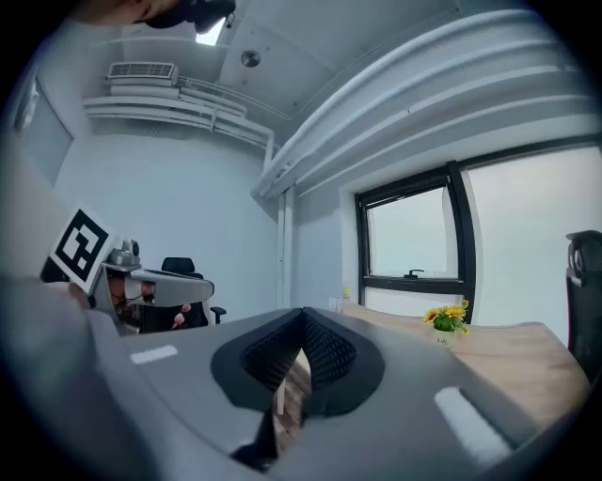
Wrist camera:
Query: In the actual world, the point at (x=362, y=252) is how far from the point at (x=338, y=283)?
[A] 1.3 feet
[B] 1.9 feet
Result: [A] 1.3 feet
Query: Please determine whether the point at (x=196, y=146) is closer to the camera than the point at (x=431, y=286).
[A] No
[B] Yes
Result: [A] No
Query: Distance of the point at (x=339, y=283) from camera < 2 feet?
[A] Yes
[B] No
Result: [B] No
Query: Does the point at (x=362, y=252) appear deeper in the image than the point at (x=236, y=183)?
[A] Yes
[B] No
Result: [B] No
